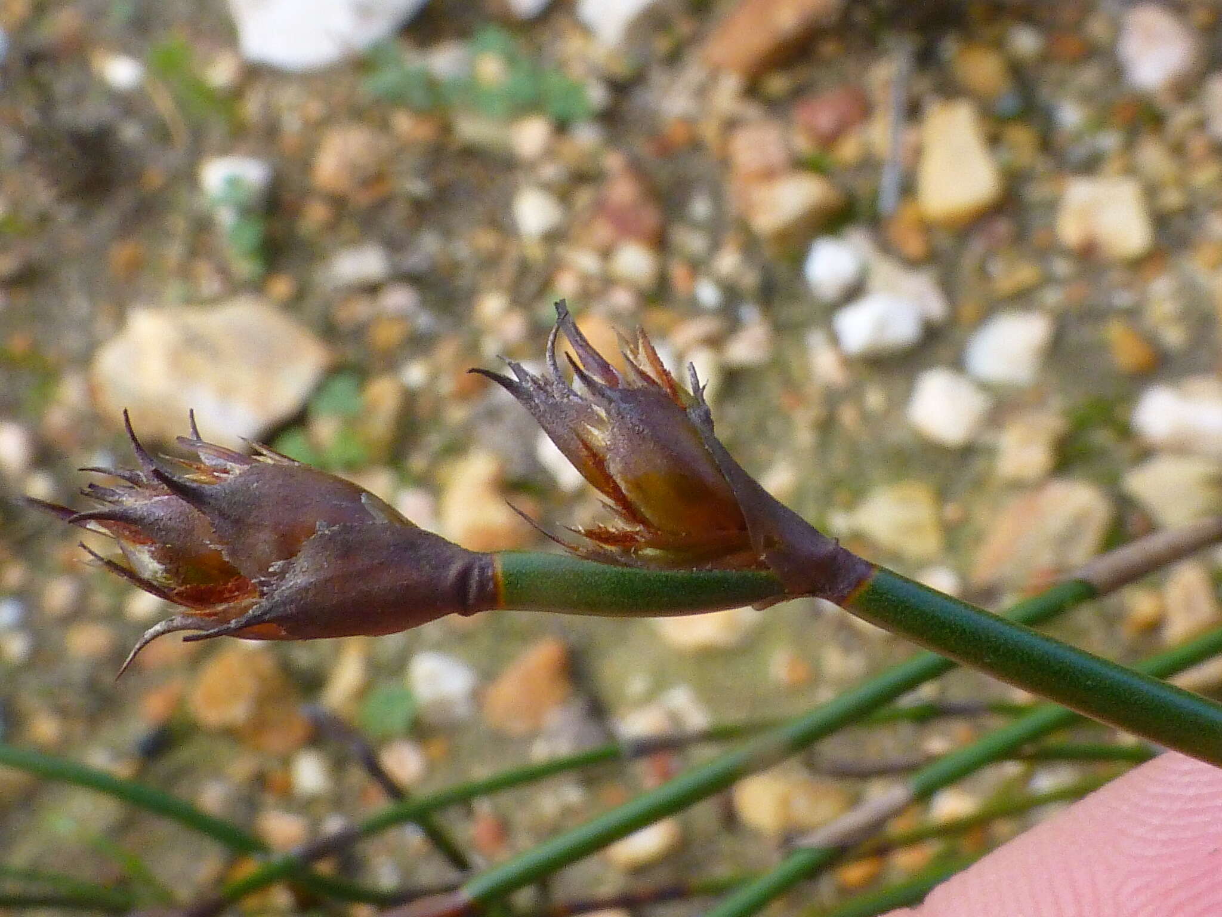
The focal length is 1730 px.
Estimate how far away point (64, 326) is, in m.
0.201
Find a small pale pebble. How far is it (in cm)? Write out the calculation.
Location: (1042, 533)
Edge pixels: (971, 576), (1107, 497)
Span in pixels = √((1107 - 971)² + (576 - 497)²) = 157 px
Real span ≈ 1.6 cm
Distance from the camera = focal length · real span / span in pixels = 1730 · 1.6 / 157 = 17.6 cm
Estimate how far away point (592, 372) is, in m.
0.096
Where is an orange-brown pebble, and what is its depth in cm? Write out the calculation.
Location: (529, 690)
Edge pixels: (495, 729), (565, 646)
Span in pixels = √((565 - 495)² + (729 - 646)²) = 109 px
Real span ≈ 1.1 cm
Distance from the camera = focal length · real span / span in pixels = 1730 · 1.1 / 109 = 17.5 cm
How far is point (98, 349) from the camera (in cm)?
19.9
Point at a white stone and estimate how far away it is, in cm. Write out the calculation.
Location: (207, 369)
Edge pixels: (89, 377), (329, 360)
Span in pixels = √((329 - 89)² + (377 - 360)²) = 241 px
Real span ≈ 2.7 cm
Distance from the camera = focal length · real span / span in pixels = 1730 · 2.7 / 241 = 19.4 cm
